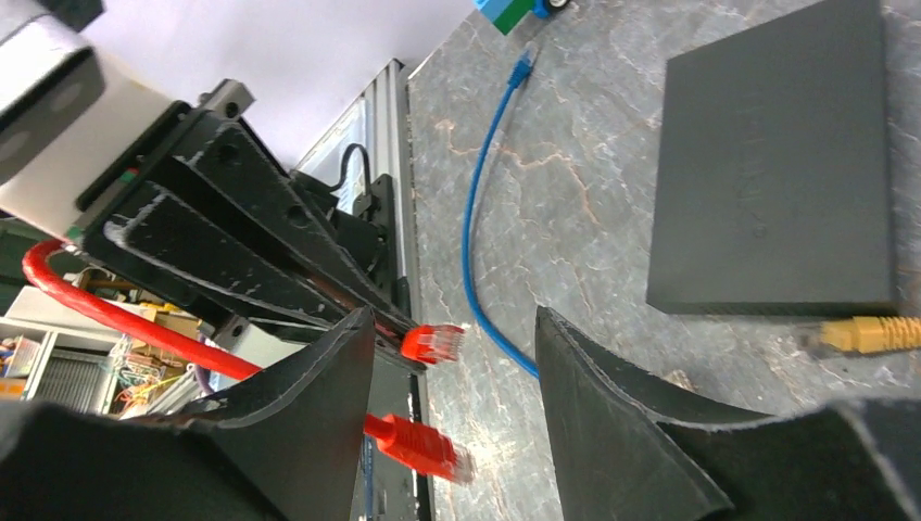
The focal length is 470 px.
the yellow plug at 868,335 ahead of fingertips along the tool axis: 1.6 centimetres
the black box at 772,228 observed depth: 21.8 centimetres
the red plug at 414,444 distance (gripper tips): 4.3 centimetres
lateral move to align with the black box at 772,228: 14.9 centimetres to the right
